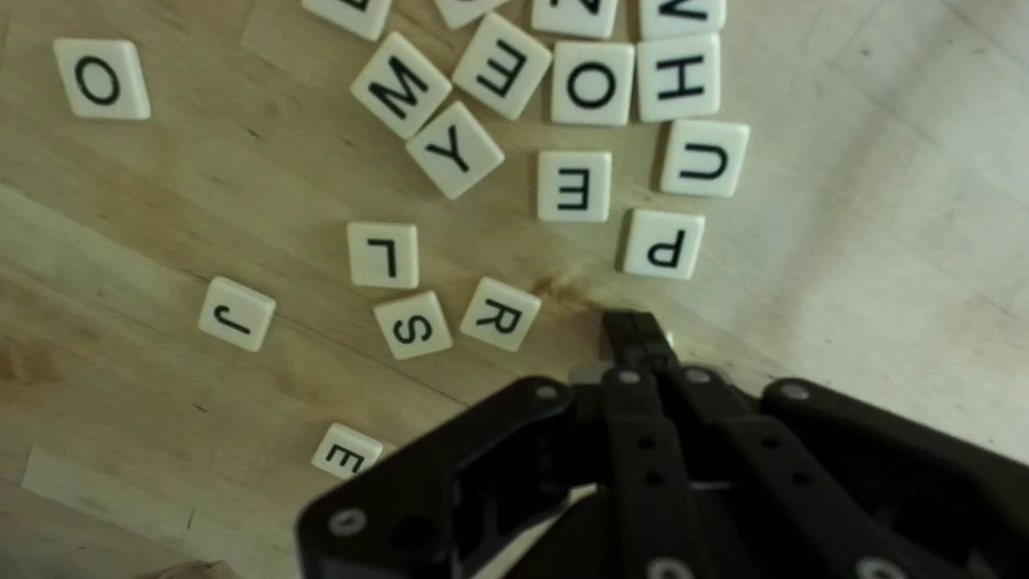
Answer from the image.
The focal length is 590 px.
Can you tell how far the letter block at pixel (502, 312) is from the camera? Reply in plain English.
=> The letter block at pixel (502, 312) sits about 16.9 cm away.
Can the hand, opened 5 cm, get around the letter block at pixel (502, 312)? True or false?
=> True
